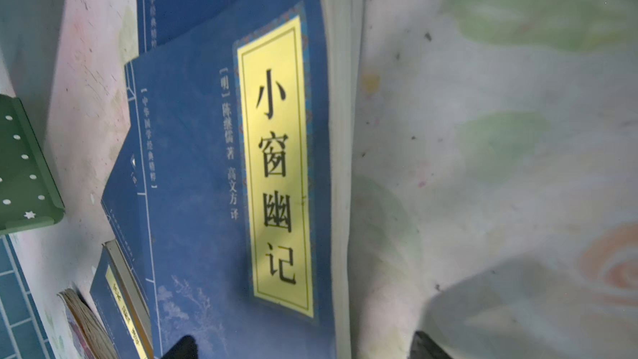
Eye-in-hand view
<question>State the lateral offset of the dark blue book located at (230, 97) with respect to the gripper tips. In cm, please. Answer in JSON. Use signs: + is left.</question>
<answer>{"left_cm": 2.7}</answer>
<question>I'm the arm. In my wrist camera, how far is the dark blue book located at (230, 97) above or below where I'm pointing? In cm, please. Answer in JSON. Count up as positive.</question>
<answer>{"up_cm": 8.0}</answer>
<question>What is the depth gap between the gripper fingertips and the dark blue book located at (230, 97), along the approach direction only? In cm, please. Answer in JSON.</question>
<answer>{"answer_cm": 4.6}</answer>
